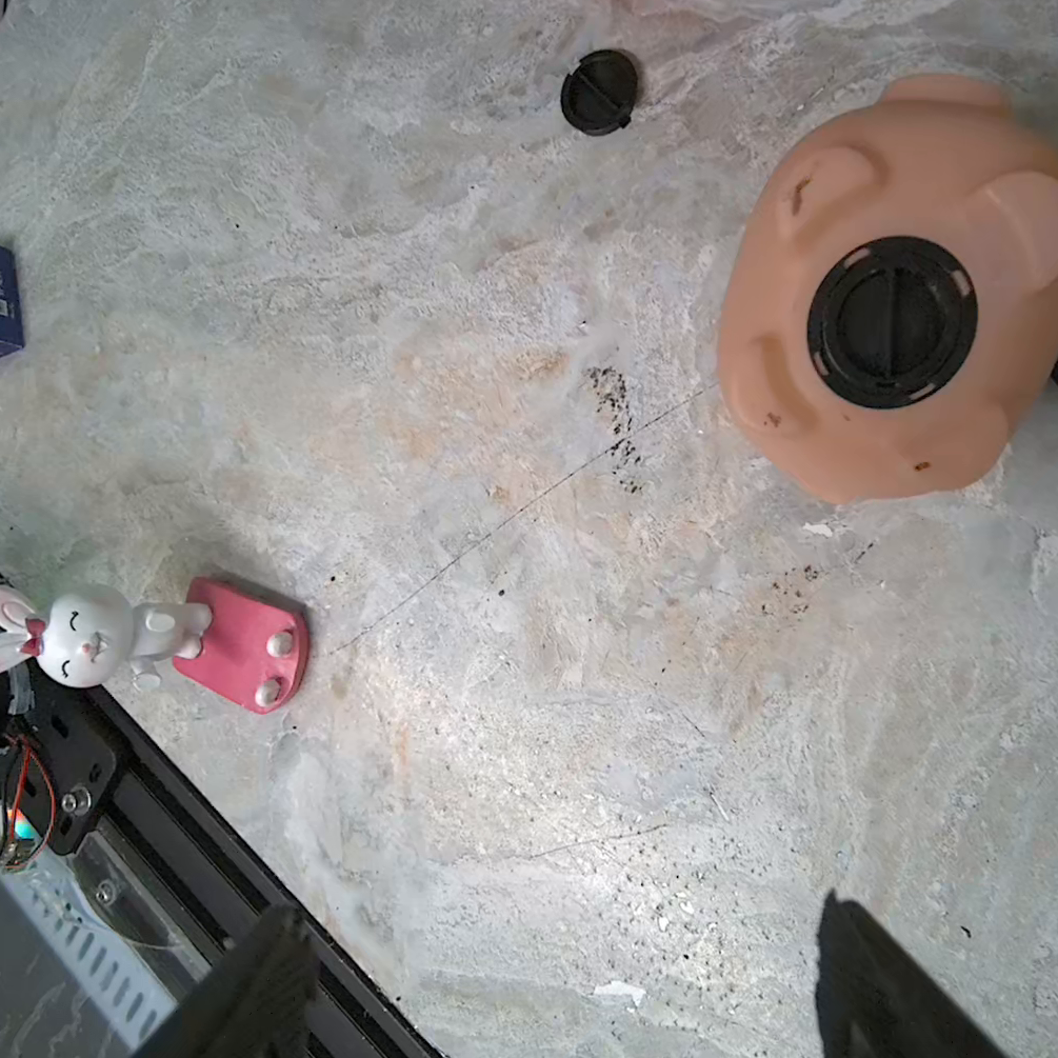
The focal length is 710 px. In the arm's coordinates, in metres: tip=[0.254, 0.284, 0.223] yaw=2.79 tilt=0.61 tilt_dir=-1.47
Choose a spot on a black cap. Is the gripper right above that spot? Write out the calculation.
Black cap: pixel (896, 298)
Spot straight below the gripper: (698, 710)
Gap right in the picture ≈ 0.064 m
Gap up in the picture ≈ 0.122 m
Picture right, in the arm's axes = (cos(yaw), sin(yaw)) = (cos(2.79), sin(2.79)) = (-0.939, 0.344)
Picture up, in the arm's axes = (-sin(yaw), cos(yaw)) = (-0.344, -0.939)
Move = gap right * picture right + gap up * picture up = 0.064 * (-0.939, 0.344) + 0.122 * (-0.344, -0.939) = (-0.102, -0.093) m
Target = tip + move = (0.254, 0.284) + (-0.102, -0.093) = (0.152, 0.191) m
Distance to move = sqrt((-0.102)^2 + (-0.093)^2) = 0.138 m
Lined up (within 0.02 m)? 0.138 >= 0.02, so no
